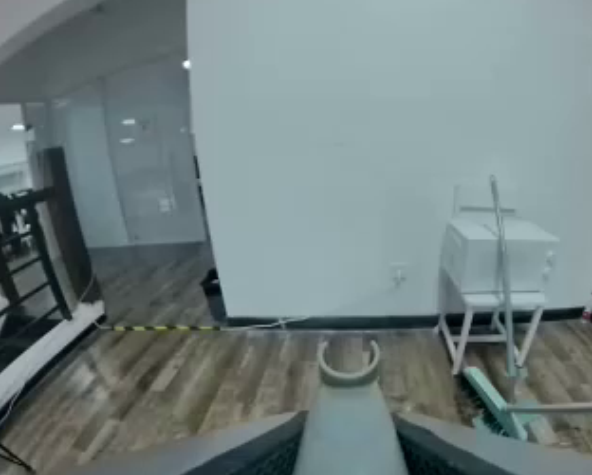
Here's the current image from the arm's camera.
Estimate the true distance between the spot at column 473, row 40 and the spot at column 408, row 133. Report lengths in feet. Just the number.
1.8

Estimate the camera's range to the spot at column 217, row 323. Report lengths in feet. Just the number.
6.0

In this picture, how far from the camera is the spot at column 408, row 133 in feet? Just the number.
4.2

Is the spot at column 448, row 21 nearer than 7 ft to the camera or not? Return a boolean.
true

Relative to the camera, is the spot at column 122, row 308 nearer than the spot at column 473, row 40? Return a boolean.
false

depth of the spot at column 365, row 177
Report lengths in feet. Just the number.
4.5

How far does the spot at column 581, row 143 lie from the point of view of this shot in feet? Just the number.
3.5

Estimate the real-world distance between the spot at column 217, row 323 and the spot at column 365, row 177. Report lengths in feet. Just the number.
4.3

